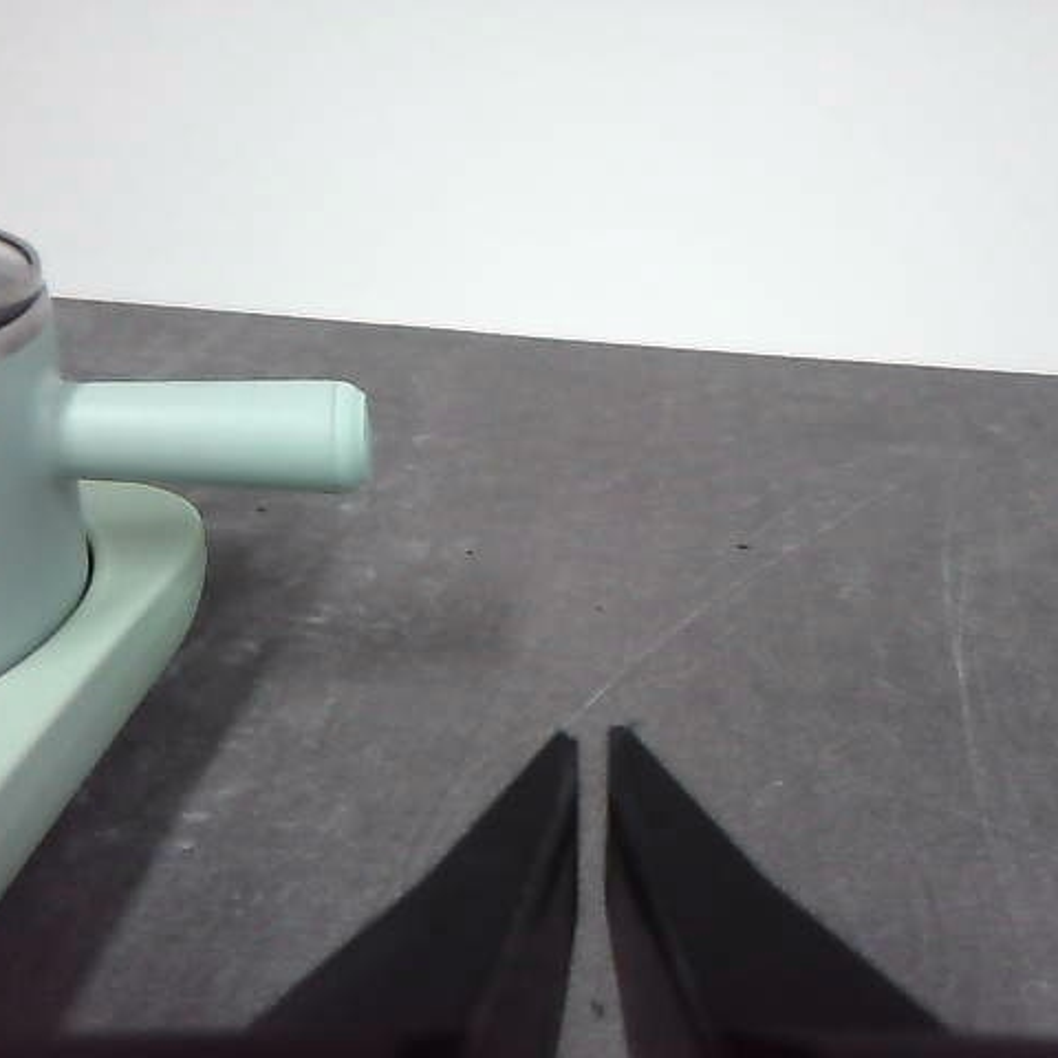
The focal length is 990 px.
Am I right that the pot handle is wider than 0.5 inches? yes
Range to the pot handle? 10.4 inches
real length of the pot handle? 3.1 inches
